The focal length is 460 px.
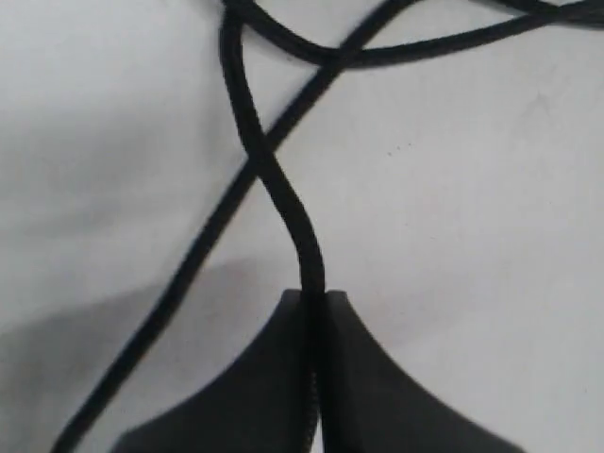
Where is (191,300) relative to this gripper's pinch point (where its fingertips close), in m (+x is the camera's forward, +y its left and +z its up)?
(0.045, 0.041, 0.001)

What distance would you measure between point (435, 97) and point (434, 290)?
0.283ft

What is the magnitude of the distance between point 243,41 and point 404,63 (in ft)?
0.212

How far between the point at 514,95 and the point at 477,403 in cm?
15.6

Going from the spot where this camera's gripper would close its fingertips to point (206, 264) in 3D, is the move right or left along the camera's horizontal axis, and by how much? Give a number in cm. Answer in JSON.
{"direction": "left", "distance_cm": 3.5}

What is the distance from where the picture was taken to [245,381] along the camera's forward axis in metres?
0.074

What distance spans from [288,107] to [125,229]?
0.224ft

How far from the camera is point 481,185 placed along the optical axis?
0.212 m

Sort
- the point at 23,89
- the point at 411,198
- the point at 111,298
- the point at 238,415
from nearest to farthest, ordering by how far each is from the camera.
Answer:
the point at 238,415, the point at 23,89, the point at 111,298, the point at 411,198

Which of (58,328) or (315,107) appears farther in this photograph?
(315,107)

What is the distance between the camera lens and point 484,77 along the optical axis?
0.653 feet

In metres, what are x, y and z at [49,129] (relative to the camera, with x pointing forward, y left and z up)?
(0.136, 0.073, 0.023)

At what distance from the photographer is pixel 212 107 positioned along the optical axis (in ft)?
0.505

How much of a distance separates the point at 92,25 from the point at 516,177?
18.6 cm

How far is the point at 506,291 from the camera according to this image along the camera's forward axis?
23.4 cm

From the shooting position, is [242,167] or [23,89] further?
[242,167]

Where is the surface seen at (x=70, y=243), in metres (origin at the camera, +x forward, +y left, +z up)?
(0.144, 0.071, -0.011)

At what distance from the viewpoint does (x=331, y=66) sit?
16.5cm

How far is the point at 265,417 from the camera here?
0.204 feet

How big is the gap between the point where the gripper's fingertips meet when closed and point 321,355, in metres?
0.019

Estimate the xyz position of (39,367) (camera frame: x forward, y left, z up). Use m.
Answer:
(0.148, 0.083, -0.050)

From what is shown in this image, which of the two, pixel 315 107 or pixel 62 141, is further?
pixel 315 107

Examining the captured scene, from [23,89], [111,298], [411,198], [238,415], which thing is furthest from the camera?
[411,198]

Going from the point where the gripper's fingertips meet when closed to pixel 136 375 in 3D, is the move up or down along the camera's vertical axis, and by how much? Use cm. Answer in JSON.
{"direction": "down", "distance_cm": 2.4}

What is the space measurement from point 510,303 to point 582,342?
0.073 meters

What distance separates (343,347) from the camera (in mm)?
87

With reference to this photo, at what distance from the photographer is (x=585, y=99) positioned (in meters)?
0.228
